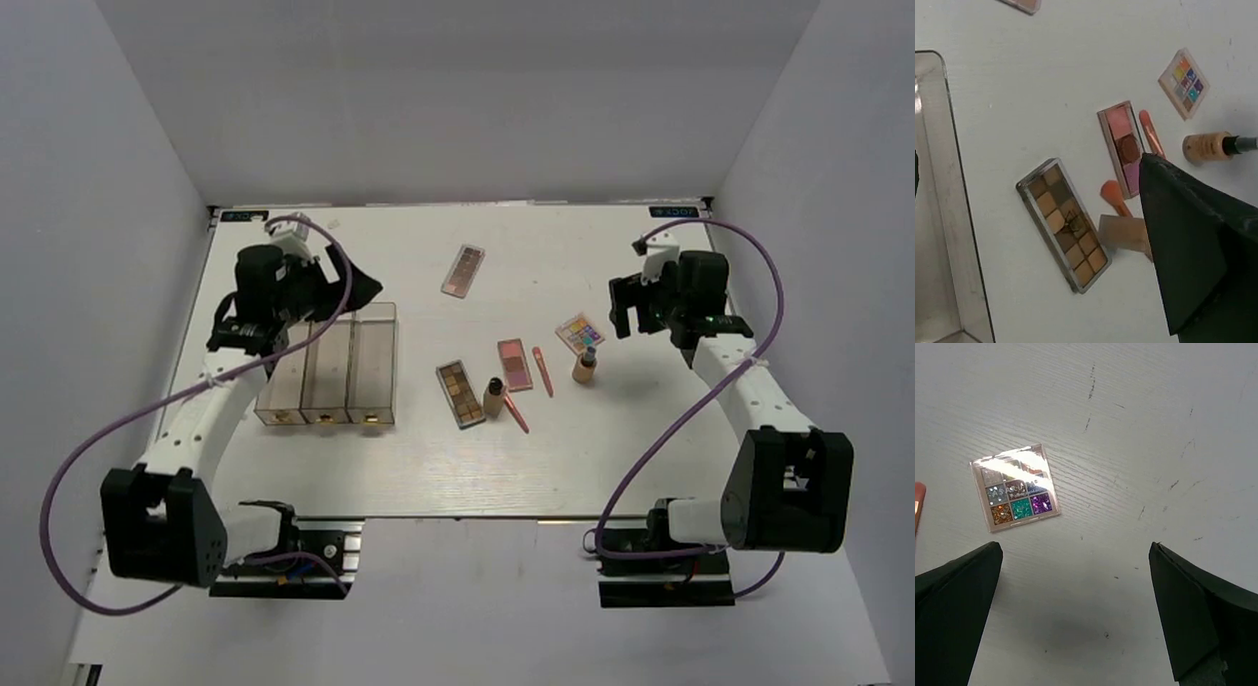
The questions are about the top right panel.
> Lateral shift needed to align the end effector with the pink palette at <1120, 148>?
right: 3.7 inches
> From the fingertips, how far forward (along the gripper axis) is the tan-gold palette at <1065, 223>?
approximately 3.5 inches
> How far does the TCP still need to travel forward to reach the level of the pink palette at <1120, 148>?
approximately 7.1 inches
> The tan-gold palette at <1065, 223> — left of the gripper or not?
no
